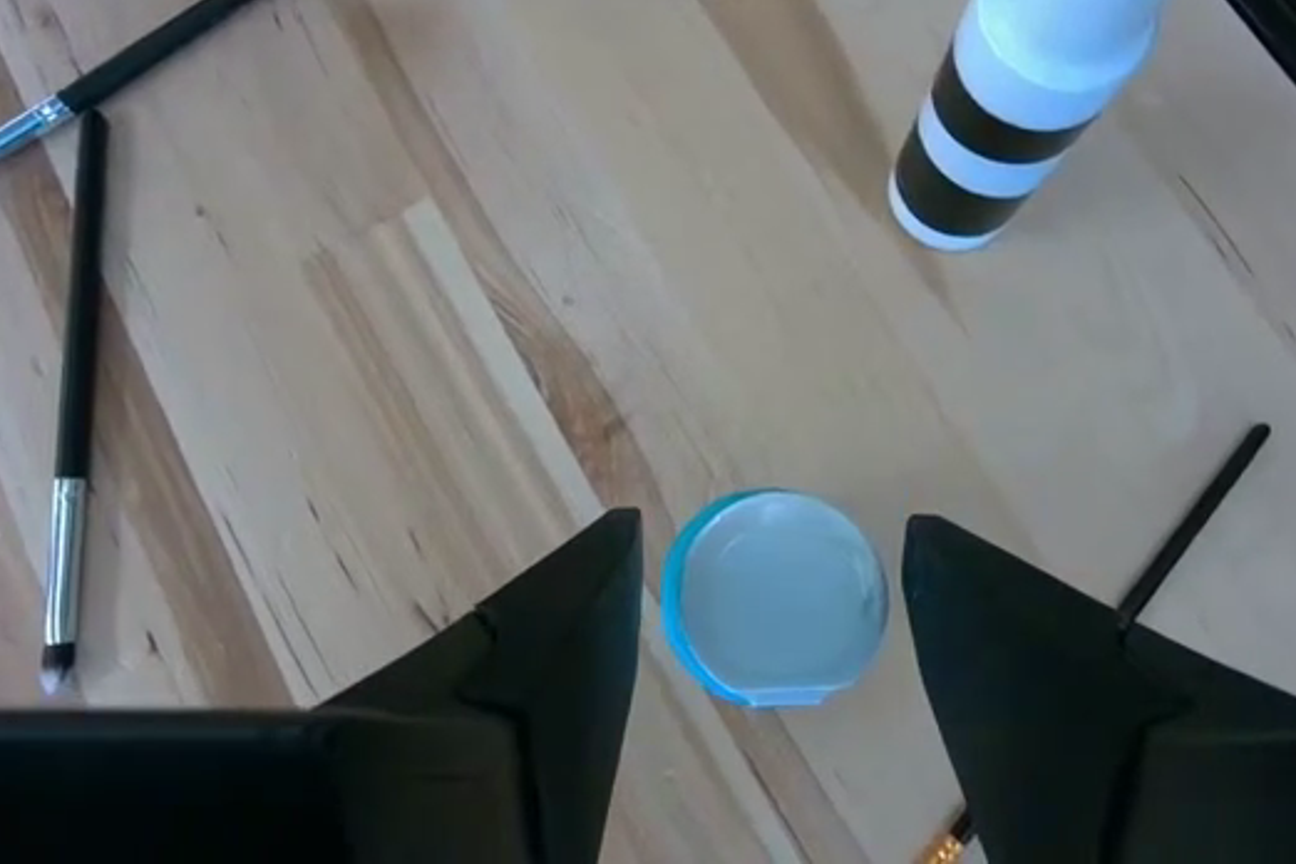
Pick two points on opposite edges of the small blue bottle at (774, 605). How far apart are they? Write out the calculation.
Real span ≈ 2.8 cm
Edge pixels: (774, 490), (774, 706)
Span in the image = 706 − 490 = 216 px
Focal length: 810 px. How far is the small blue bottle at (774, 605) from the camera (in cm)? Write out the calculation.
Distance = focal length × real span ÷ span in the image = 810 × 2.8 ÷ 216 = 10.5 cm
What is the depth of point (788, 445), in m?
0.205
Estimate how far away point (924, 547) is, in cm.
9.5
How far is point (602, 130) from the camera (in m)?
0.224
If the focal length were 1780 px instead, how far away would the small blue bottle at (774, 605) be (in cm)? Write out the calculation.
Distance = focal length × real span ÷ span in the image = 1780 × 2.8 ÷ 216 = 23.1 cm
